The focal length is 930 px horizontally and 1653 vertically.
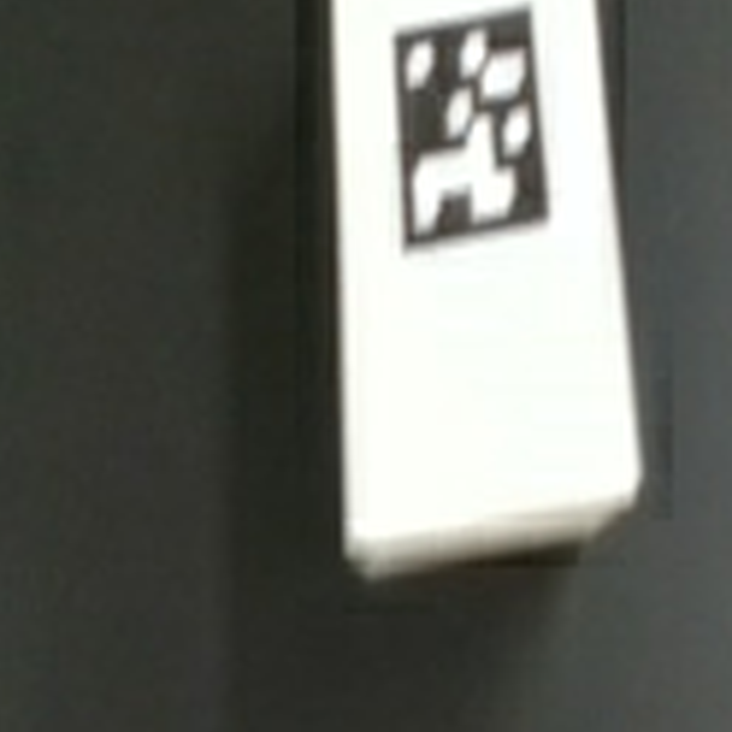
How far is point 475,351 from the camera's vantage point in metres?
0.119

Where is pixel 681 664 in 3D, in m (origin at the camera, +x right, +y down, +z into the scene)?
(0.048, 0.026, 0.138)

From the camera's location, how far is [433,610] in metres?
0.145

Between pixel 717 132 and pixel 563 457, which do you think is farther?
pixel 717 132

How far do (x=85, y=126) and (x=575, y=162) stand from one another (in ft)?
0.307

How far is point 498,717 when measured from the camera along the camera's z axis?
0.459ft

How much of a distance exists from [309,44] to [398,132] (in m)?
0.050

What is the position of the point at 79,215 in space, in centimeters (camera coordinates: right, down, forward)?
(-5.0, -1.5, 17.0)

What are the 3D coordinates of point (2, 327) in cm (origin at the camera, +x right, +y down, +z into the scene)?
(-6.2, -0.4, 16.6)

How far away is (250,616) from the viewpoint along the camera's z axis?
0.148 metres

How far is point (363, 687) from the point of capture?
0.471ft

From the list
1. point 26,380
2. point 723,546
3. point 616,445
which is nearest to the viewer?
point 616,445

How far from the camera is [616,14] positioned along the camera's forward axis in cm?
16.7

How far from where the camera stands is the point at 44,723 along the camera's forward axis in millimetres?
148

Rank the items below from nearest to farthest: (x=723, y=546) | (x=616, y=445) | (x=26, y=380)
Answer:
(x=616, y=445) → (x=723, y=546) → (x=26, y=380)

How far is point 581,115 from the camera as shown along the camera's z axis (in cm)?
12.5

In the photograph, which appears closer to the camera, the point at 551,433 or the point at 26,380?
the point at 551,433

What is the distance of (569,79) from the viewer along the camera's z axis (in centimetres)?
12.7

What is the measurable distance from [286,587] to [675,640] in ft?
0.200

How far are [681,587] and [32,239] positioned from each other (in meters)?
0.115

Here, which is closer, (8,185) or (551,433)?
(551,433)

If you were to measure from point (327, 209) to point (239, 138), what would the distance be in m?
0.018

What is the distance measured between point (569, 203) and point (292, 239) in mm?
58
